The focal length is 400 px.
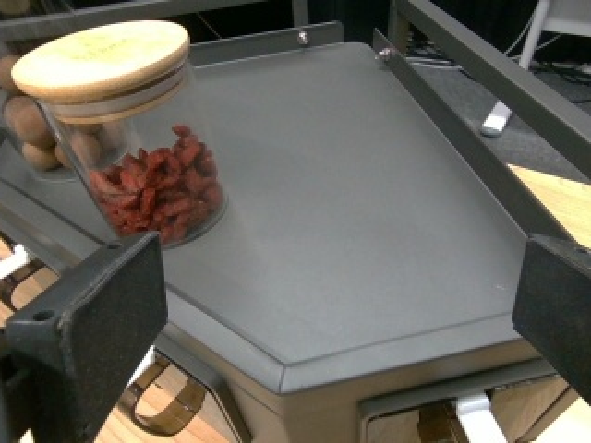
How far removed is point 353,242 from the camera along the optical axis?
18.9cm

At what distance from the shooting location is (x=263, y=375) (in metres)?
0.127

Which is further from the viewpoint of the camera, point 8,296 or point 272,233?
point 8,296

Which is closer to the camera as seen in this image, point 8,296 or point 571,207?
point 8,296

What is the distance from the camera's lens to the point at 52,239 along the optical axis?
180 millimetres

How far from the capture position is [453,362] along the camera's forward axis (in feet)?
0.429

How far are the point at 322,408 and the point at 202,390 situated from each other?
71 millimetres

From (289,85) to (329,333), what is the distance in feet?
0.693

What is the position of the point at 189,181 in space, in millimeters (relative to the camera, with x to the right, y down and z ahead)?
(-48, -18, 183)

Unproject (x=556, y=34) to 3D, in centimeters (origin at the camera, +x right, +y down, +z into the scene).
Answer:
(103.9, -74.5, 156.2)

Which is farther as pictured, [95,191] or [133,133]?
[95,191]

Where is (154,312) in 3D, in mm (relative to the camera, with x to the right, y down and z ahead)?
(-33, 21, 93)

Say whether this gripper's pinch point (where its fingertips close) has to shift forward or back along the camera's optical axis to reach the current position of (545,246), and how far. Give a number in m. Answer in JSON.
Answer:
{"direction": "back", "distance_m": 0.030}

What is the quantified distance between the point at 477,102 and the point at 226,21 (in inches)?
40.04

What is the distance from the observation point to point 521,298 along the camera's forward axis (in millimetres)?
91

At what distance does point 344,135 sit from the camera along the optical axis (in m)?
0.253

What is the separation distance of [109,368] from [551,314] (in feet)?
0.287

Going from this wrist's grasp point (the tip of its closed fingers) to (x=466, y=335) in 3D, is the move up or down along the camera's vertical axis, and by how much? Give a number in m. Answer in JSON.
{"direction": "down", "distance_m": 0.029}

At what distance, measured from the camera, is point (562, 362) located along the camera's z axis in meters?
0.079

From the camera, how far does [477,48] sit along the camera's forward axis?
202mm

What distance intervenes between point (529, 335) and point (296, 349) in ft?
0.281

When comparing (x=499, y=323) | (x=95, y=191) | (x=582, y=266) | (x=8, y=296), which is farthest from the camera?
(x=8, y=296)

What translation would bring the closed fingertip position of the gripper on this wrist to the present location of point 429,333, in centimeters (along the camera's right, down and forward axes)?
(3.3, 2.9, 2.0)

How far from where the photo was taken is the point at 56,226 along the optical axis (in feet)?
0.609

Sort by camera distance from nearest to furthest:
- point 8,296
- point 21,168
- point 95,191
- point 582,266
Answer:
point 582,266, point 95,191, point 8,296, point 21,168

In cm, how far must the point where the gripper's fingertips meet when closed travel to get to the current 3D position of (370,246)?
7.8
